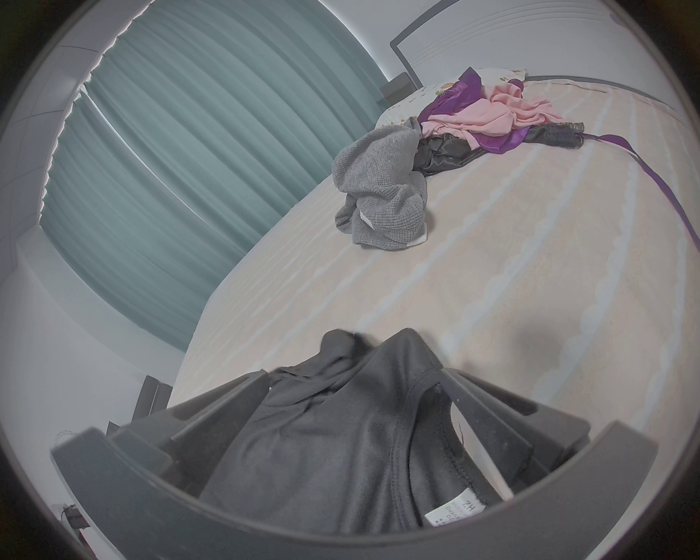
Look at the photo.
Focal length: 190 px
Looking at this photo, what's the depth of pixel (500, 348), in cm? I'd estimate 10.7 cm.
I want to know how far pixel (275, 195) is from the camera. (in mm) Depth: 1252 mm.
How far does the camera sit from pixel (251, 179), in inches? I'd estimate 45.0 in.
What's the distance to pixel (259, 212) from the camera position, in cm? About 128.1 cm from the camera.
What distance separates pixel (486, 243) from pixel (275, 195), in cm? Around 140.8 cm, point to point.
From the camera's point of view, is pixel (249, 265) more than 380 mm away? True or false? True
